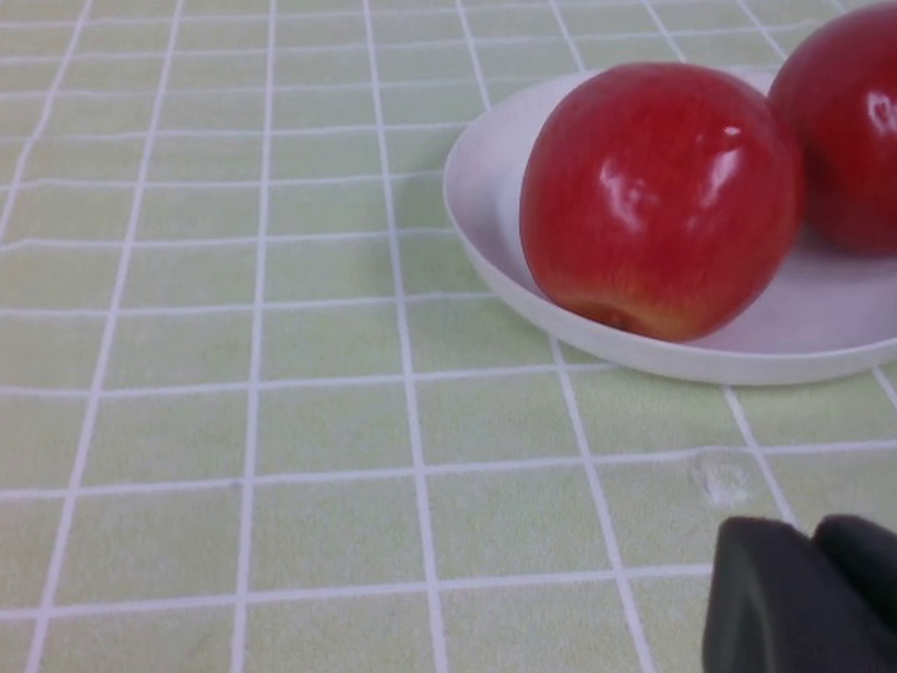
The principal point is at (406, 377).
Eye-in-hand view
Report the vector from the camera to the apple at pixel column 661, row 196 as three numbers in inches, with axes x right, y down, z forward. [2.7, -1.9, 10.9]
